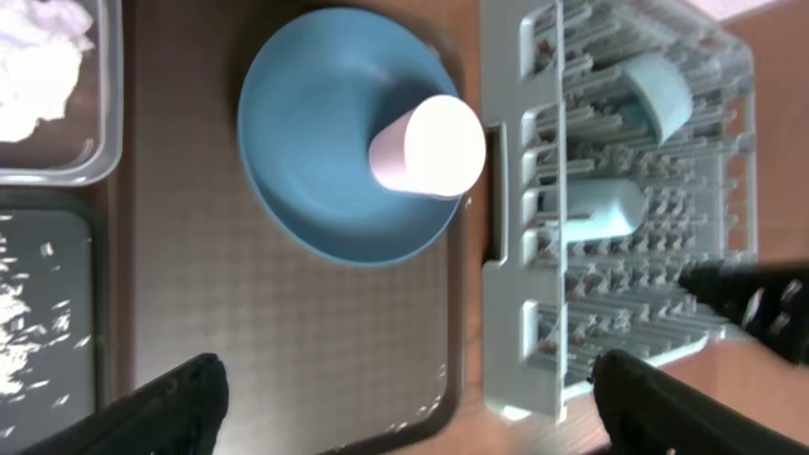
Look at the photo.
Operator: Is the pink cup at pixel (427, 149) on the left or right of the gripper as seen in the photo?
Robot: right
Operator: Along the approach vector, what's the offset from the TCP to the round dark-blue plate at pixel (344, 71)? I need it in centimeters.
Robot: 30.9 cm
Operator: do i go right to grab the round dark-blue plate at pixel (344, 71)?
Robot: no
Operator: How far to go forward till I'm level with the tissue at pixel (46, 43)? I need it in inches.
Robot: 6.2 in
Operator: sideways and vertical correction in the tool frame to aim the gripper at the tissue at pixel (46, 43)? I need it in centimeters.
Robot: left: 18.4 cm, up: 6.5 cm
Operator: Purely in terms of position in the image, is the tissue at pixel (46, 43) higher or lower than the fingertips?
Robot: higher
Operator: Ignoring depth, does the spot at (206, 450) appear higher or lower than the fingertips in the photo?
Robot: lower
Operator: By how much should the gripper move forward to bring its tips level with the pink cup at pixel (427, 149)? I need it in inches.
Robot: 9.1 in
